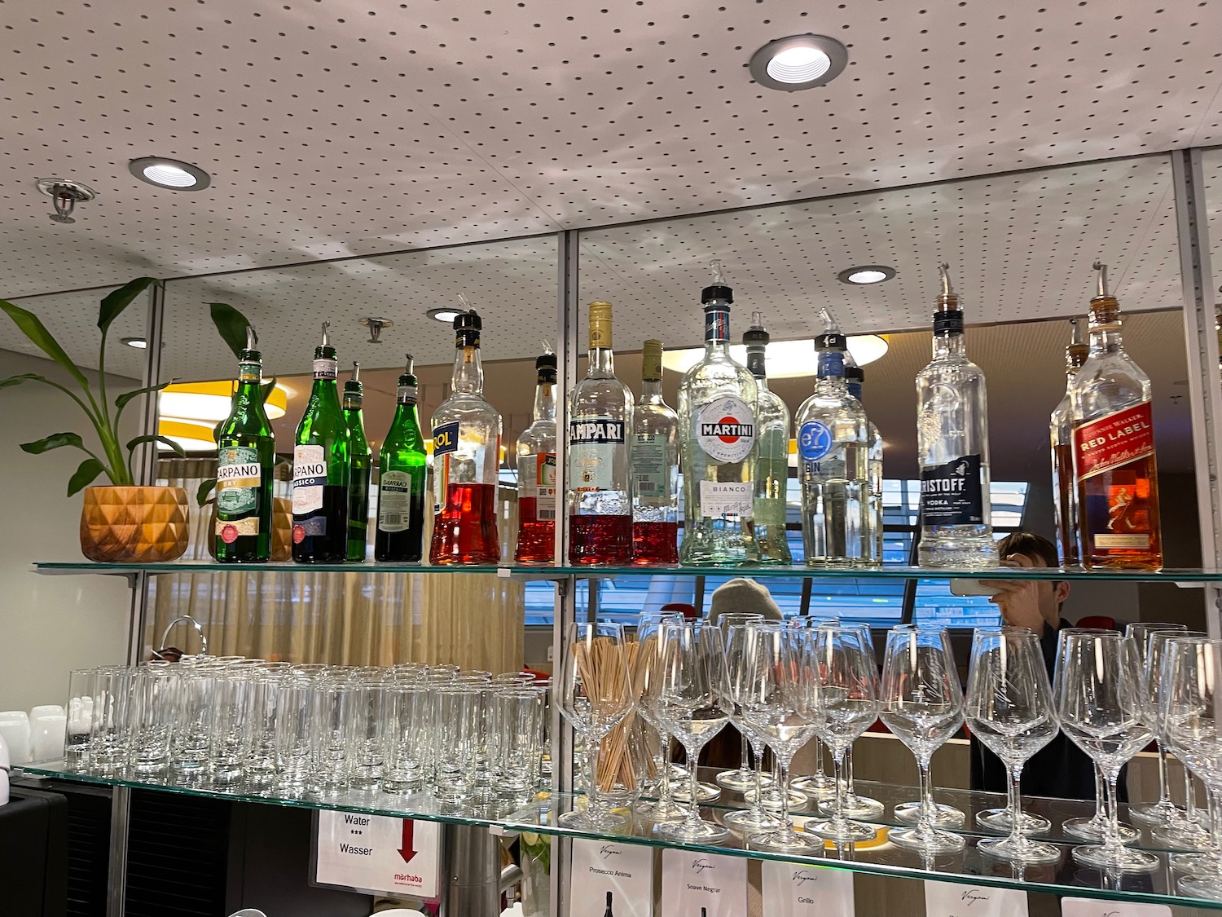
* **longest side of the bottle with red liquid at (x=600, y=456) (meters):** 0.3
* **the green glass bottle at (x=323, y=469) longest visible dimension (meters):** 0.3
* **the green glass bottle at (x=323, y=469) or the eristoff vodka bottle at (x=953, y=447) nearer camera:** eristoff vodka bottle
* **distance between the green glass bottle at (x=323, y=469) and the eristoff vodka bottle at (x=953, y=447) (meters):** 0.8
